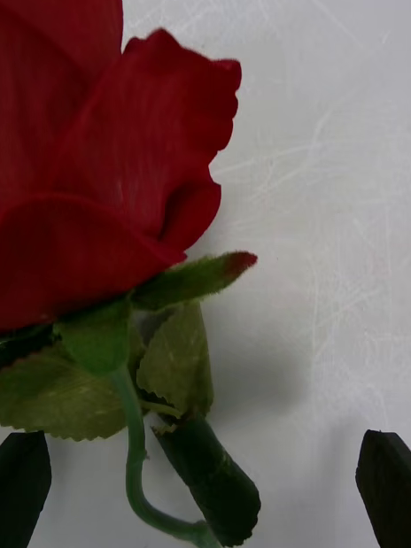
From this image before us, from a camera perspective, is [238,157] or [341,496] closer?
[238,157]

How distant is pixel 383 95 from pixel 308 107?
0.089ft

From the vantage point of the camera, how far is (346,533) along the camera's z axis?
13.9cm

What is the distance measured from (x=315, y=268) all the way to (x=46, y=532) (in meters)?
0.134

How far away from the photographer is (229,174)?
114 millimetres

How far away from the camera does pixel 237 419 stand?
126 millimetres

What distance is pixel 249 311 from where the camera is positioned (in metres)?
0.121

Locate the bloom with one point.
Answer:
[92, 172]

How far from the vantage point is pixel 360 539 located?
0.461ft

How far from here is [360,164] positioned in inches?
4.70

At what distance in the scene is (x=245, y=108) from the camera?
0.112 m

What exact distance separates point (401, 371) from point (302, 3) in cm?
13.4

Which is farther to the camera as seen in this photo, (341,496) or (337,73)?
(341,496)

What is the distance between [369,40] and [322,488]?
0.164 m

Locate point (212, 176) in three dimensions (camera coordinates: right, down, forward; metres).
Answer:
(0.002, -0.032, 0.114)

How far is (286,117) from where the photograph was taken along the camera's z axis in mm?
114

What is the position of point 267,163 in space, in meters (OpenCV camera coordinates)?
(0.021, -0.037, 0.115)
